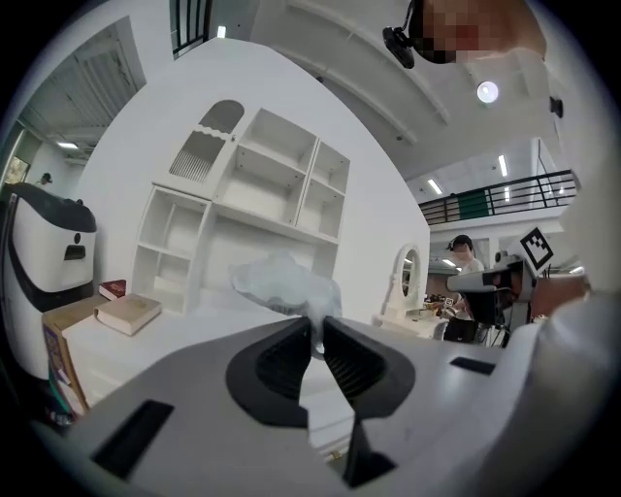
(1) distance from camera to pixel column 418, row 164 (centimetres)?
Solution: From the lens, pixel column 418, row 164 is about 415.1 cm away.
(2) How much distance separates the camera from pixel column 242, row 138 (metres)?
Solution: Seen from the camera, pixel column 242, row 138 lies at a depth of 0.589 m.
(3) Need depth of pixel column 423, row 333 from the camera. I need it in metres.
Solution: Pixel column 423, row 333 has a depth from the camera of 0.905 m.
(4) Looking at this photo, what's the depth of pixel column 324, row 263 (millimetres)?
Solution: Pixel column 324, row 263 has a depth from the camera of 940 mm.
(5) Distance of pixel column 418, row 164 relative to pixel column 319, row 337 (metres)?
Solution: The 3D distance between pixel column 319, row 337 and pixel column 418, row 164 comes to 6.317 m.
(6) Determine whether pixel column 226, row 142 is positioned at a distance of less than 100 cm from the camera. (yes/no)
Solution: yes
